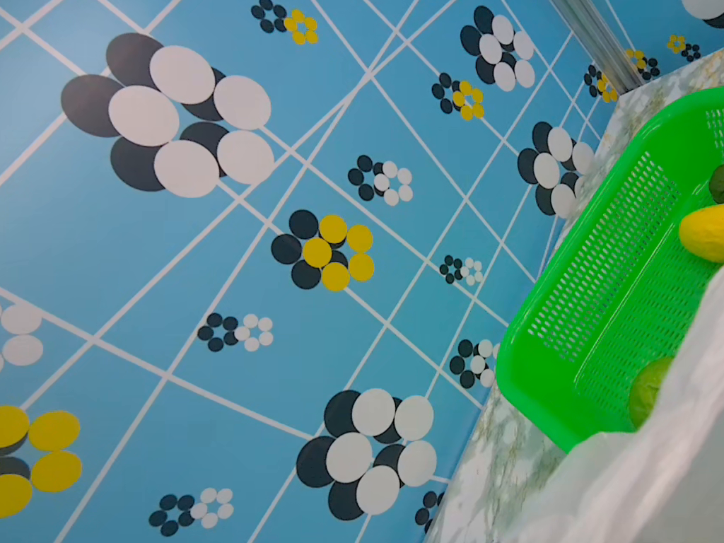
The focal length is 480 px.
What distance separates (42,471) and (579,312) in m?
0.527

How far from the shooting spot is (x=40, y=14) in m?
0.549

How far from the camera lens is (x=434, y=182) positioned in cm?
67.0

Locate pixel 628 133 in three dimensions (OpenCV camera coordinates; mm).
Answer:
(421, -211, 687)

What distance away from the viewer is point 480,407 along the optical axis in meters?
0.662

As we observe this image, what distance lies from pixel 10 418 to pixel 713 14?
95.7 centimetres

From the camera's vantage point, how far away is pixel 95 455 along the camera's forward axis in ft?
1.738

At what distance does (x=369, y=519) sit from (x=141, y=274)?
1.176ft

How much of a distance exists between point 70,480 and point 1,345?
0.407ft

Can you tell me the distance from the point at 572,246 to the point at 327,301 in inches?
11.75

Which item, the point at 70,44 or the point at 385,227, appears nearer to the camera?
the point at 70,44

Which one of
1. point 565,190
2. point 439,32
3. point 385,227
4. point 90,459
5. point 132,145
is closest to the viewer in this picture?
point 90,459

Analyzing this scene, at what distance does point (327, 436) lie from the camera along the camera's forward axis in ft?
1.957

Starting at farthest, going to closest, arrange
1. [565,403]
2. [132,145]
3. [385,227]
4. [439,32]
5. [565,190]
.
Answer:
[565,190]
[439,32]
[385,227]
[132,145]
[565,403]

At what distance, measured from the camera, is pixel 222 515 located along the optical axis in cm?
55.6

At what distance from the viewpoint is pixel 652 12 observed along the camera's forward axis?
688 millimetres

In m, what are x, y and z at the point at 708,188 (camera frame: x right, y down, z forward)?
(0.399, -0.095, 0.472)

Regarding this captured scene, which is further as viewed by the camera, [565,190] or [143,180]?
[565,190]

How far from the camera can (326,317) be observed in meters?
0.608

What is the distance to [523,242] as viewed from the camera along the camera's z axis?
71.2cm

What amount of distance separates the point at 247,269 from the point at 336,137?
0.183 m

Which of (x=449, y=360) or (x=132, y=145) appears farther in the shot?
(x=449, y=360)

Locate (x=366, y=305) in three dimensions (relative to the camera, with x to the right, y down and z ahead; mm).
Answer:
(12, 39, 625)
